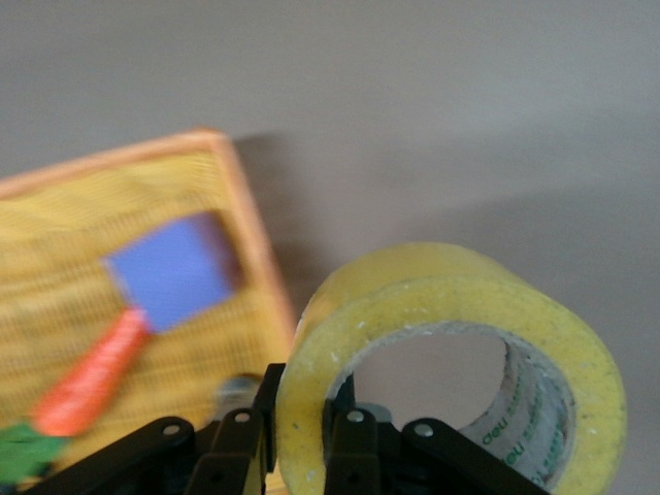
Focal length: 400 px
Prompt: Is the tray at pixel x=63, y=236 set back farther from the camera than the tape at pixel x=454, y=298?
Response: Yes.

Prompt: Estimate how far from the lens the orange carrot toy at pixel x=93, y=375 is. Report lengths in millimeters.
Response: 307mm.

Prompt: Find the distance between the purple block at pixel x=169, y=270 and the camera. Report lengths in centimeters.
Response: 26.2cm.

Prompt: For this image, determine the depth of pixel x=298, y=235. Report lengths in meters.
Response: 0.322m.

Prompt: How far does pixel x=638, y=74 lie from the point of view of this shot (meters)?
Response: 0.301m.

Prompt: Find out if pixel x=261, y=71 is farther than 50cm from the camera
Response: No.

